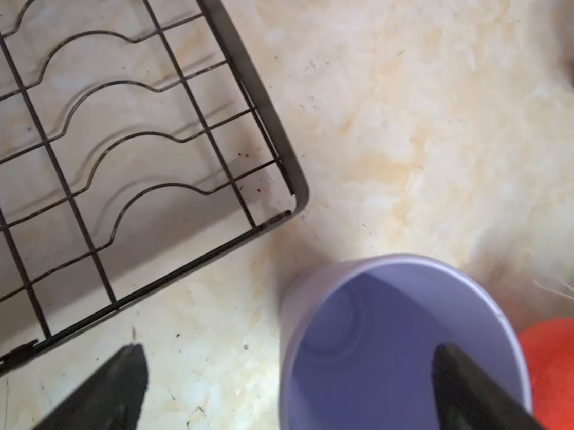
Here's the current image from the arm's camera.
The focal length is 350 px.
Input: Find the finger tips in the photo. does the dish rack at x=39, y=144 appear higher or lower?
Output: higher
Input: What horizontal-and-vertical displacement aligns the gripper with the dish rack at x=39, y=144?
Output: left 15.3cm / up 0.4cm
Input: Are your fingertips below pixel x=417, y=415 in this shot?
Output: no
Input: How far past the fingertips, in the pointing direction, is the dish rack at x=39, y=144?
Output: 13.5cm
